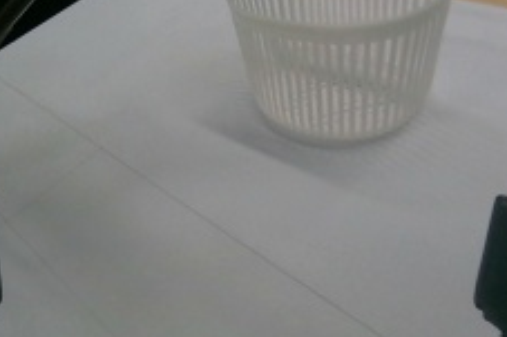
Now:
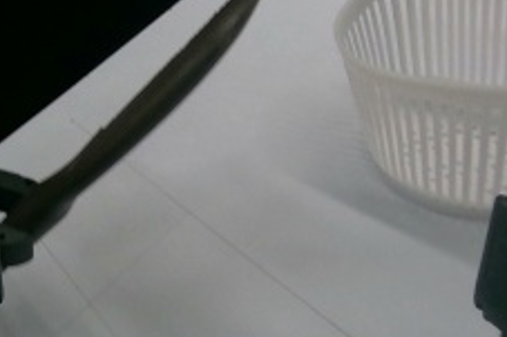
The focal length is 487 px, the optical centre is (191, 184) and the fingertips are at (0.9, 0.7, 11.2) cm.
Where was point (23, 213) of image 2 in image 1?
out of view
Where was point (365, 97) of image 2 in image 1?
[248, 47]
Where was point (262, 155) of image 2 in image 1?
[167, 104]
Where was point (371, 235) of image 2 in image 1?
[251, 162]
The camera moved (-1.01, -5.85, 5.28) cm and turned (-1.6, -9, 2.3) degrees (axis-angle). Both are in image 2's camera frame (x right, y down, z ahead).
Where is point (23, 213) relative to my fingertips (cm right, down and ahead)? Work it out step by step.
Same point in image 1: out of view, so can't triangulate
Estimated depth ≈ 19.7 cm
Right of the camera = (x - centre x) · depth / focal length = (23 - 191) · 19.7 / 487 = -6.8 cm
Down from the camera = (y - centre y) · depth / focal length = (213 - 184) · 19.7 / 487 = 1.2 cm
Offset = (right, down, depth) - fingertips = (-6.8, 1.2, 19.7) - (0.9, 0.7, 11.2) = (-7.7, 0.5, 8.5) cm
If I closed now, would that point be between the fingertips? no
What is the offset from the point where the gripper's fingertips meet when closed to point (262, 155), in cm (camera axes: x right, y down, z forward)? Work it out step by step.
Same point in image 1: (167, 104)
Lens distortion: small
With the camera's turn undone = (167, 104) rotated by (1.6, 9, -2.3) degrees = (240, 89)
Disparity in y = 89 - 155 = -66 px
Pixels from centre = 89 - 184 = -95 px
Depth = (focal length · move down - pixels from centre · move ahead) / disparity = (487 · (-5.85) - (-95) · 5.28) / (-66) = (-2848.95 - (-501.6)) / (-66) = -2347.35 / (-66) = 35.6 cm
Right of the camera = (x - centre x) · depth / focal length = (262 - 191) · 35.6 / 487 = 5.2 cm
Down from the camera = (y - centre y) · depth / focal length = (155 - 184) · 35.6 / 487 = -2.1 cm
Offset = (right, down, depth) - fingertips = (5.2, -2.1, 35.6) - (0.9, 0.7, 11.2) = (4.3, -2.8, 24.4) cm
If I closed now, would that point be between the fingertips? no
